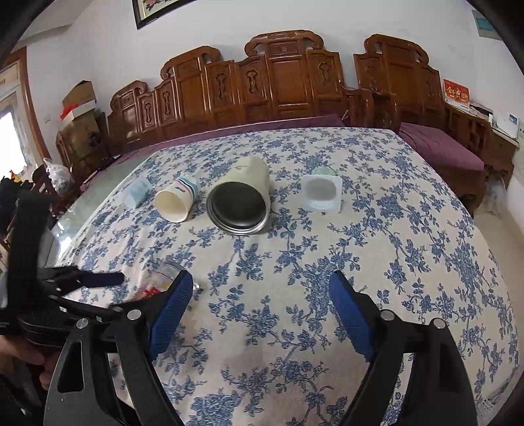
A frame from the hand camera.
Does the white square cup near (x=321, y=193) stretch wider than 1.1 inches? Yes
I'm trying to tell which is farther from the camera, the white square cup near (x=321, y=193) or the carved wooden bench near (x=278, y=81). The carved wooden bench
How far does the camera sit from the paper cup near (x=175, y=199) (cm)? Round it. About 34 centimetres
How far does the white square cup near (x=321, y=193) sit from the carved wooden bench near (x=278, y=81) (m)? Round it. About 1.18 metres
